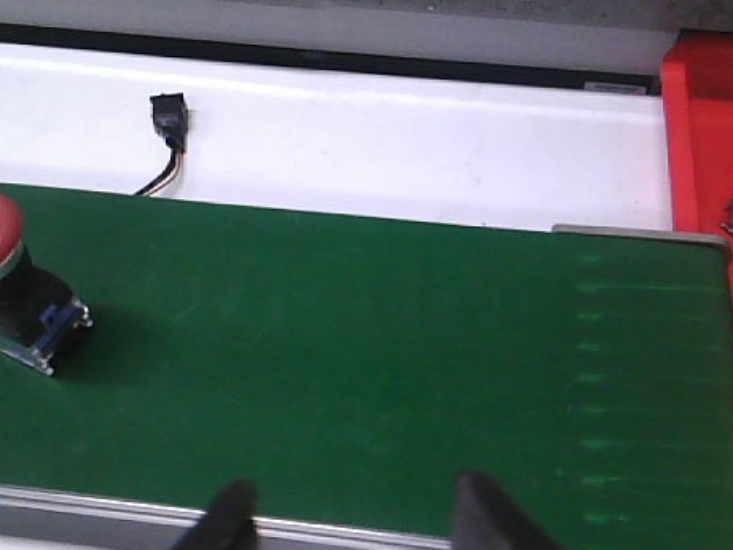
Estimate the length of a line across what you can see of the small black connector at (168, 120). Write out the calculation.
Real size ≈ 3.4 cm
Edge pixels: (168, 94), (168, 147)
Apparent size = 147 − 94 = 53 px
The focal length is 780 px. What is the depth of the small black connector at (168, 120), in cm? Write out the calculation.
Depth = focal length × real size / apparent size = 780 × 3.4 / 53 = 50.0 cm
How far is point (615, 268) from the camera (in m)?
0.34
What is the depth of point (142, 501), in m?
0.30
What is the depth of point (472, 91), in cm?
50.3
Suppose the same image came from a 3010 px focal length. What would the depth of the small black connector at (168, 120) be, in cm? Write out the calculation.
Depth = focal length × real size / apparent size = 3010 × 3.4 / 53 = 193.1 cm
